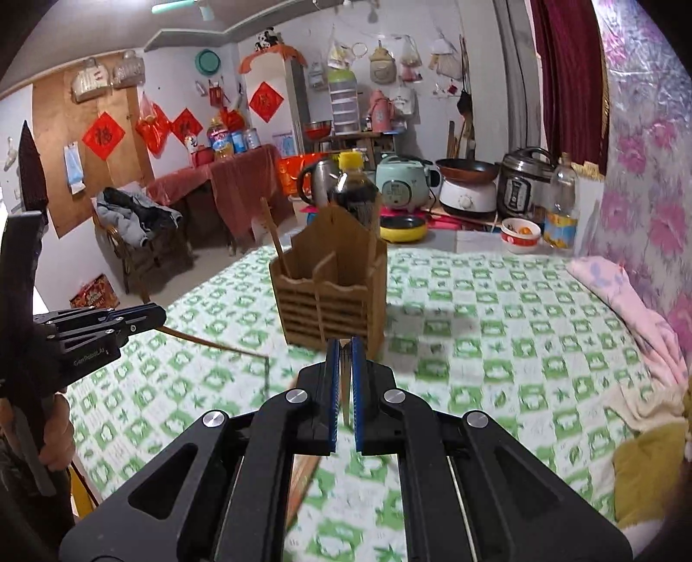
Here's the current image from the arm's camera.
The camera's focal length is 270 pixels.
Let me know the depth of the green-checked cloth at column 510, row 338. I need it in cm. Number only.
34.8
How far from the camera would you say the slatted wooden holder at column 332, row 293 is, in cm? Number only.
32.5
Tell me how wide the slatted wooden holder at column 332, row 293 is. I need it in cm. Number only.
15.2
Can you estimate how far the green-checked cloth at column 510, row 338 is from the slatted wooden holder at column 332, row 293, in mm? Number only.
282
